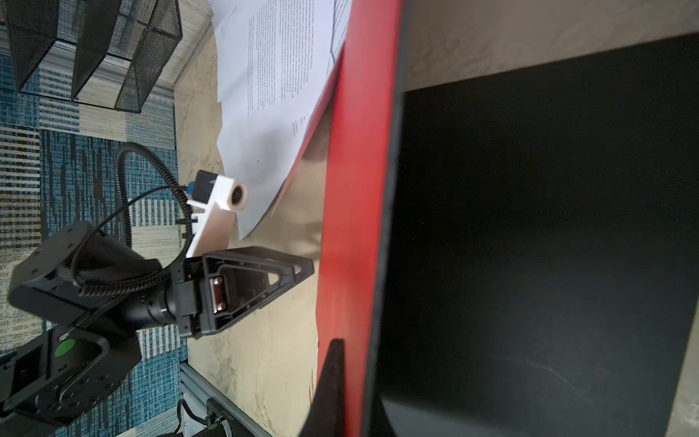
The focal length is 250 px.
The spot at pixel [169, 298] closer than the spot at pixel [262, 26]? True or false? True.
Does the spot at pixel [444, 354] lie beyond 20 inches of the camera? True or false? False.
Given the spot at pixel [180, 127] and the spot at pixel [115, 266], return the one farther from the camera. The spot at pixel [180, 127].
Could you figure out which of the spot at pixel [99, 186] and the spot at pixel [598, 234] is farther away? The spot at pixel [99, 186] is more distant.
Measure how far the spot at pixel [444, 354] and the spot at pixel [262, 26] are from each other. Around 18.2 inches.
